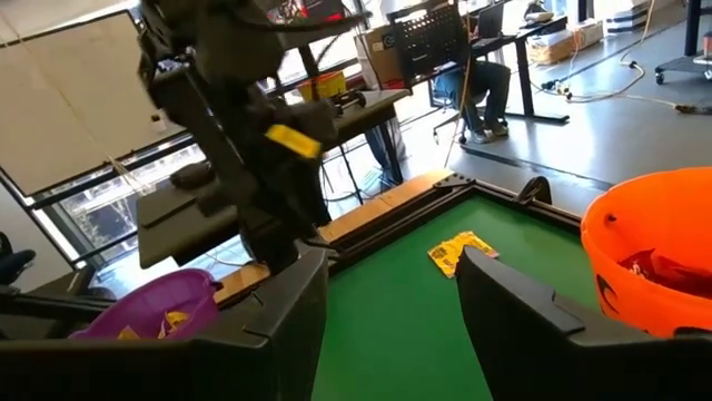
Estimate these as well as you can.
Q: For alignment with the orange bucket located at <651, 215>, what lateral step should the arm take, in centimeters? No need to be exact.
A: Right by 26 centimeters
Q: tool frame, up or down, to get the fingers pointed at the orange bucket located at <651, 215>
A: Down
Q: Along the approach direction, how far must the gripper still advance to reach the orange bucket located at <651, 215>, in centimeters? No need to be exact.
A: About 22 centimeters
